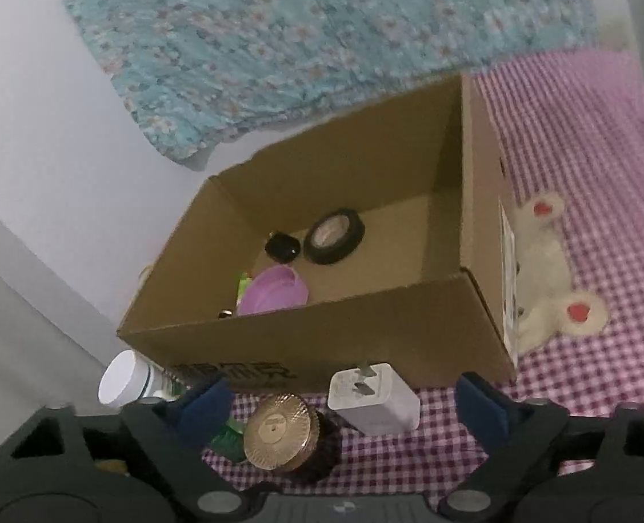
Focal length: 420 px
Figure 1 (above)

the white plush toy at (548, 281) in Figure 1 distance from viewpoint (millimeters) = 271
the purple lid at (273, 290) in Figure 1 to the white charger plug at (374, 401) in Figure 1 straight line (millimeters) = 205
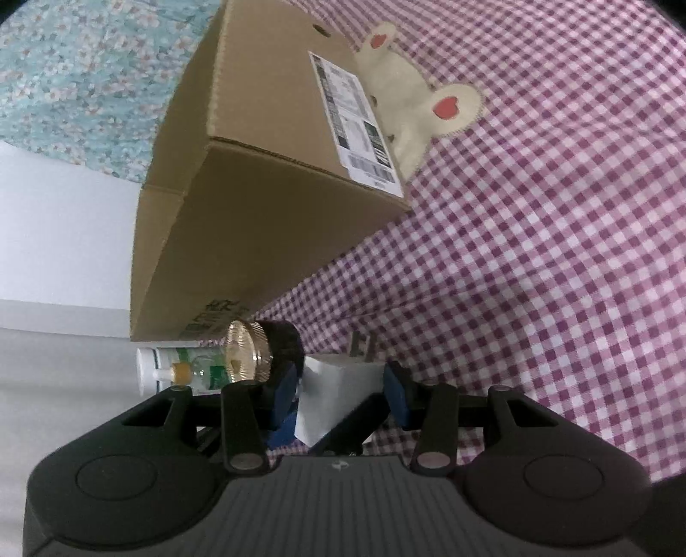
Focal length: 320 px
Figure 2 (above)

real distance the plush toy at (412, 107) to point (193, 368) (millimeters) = 258
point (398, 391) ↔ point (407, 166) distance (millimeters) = 124
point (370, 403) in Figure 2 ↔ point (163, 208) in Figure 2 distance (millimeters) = 375
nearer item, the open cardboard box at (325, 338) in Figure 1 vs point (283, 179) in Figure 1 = open cardboard box at (325, 338) in Figure 1
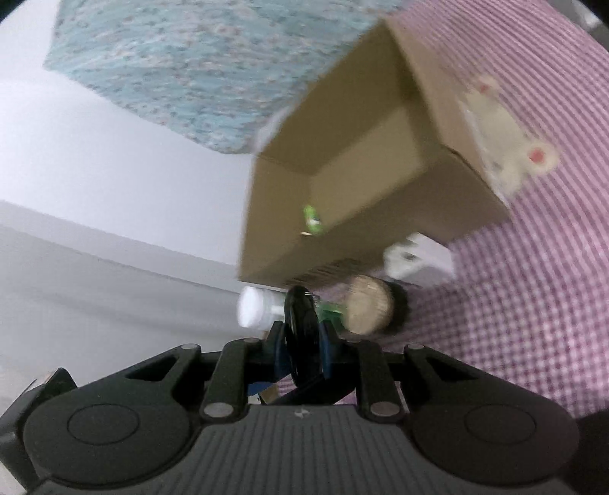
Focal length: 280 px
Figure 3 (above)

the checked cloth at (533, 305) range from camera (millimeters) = 150
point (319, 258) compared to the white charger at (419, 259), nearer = white charger at (419, 259)
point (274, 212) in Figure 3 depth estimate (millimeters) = 409
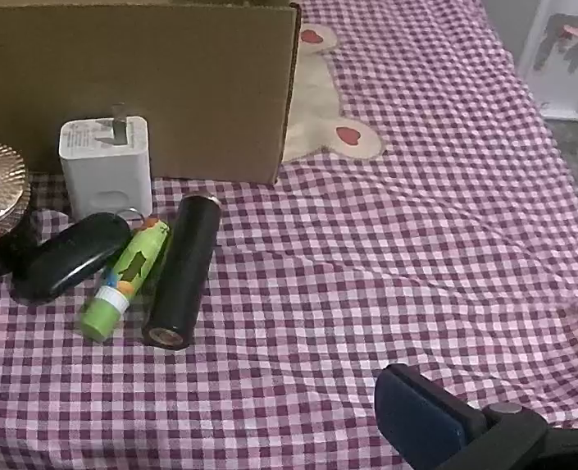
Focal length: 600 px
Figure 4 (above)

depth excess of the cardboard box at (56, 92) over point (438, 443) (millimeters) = 171
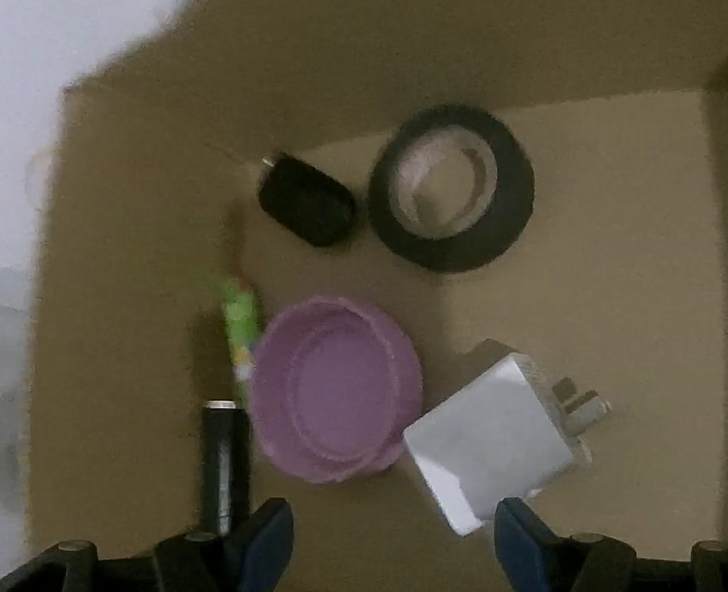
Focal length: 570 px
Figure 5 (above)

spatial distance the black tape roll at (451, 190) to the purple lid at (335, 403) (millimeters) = 96
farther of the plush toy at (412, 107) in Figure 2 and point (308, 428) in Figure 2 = plush toy at (412, 107) in Figure 2
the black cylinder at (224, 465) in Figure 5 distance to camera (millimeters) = 245
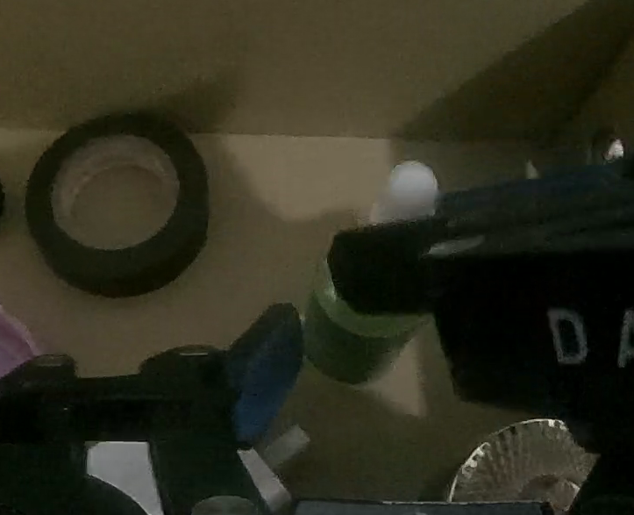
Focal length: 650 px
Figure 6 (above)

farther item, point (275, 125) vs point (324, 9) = point (275, 125)
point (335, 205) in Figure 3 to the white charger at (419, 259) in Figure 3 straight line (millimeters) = 205
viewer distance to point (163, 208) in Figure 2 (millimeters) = 368
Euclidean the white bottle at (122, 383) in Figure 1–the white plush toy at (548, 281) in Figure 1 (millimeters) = 320
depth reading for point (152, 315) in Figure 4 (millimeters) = 256
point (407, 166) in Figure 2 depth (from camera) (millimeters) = 169
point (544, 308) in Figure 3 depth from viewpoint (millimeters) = 142
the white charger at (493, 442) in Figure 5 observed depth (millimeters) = 176
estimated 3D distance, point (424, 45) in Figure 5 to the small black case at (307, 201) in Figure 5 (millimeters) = 95
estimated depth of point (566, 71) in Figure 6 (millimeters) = 215
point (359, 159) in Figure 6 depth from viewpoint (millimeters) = 245
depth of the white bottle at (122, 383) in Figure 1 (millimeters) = 293
